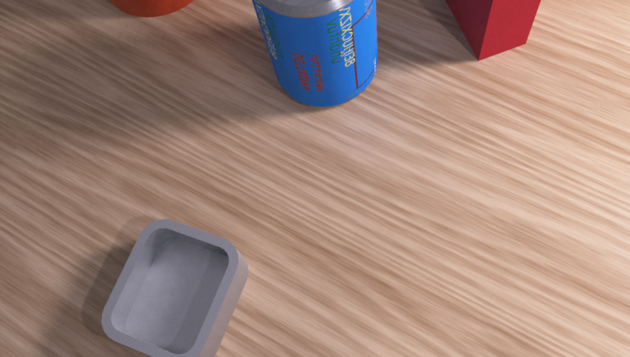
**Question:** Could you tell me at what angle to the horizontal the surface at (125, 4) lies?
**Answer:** roughly 90°

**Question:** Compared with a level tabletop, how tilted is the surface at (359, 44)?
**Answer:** roughly 90°

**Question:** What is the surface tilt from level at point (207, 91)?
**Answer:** roughly 0°

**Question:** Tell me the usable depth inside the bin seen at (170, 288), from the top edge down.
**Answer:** roughly 2.3 cm

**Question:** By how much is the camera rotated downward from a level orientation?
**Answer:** roughly 67°

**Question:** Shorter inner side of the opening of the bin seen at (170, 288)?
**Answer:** roughly 5.5 cm

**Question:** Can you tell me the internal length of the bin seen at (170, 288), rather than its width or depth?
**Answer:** roughly 6.6 cm

